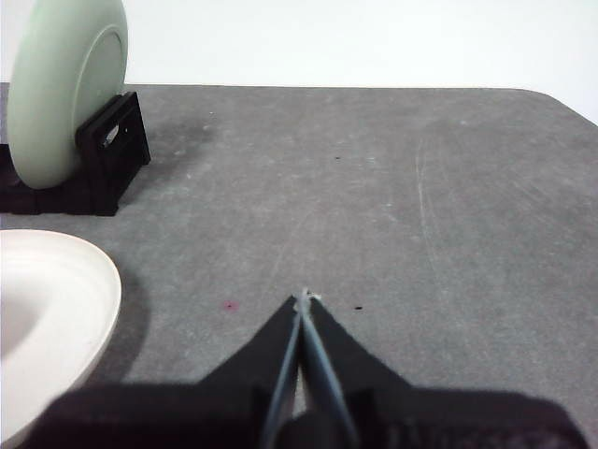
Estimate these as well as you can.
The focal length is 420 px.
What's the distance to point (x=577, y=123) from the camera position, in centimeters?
59.5 cm.
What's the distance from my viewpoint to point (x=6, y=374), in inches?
9.5 in.
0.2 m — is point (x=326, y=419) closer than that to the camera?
Yes.
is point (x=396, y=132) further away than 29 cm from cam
Yes.
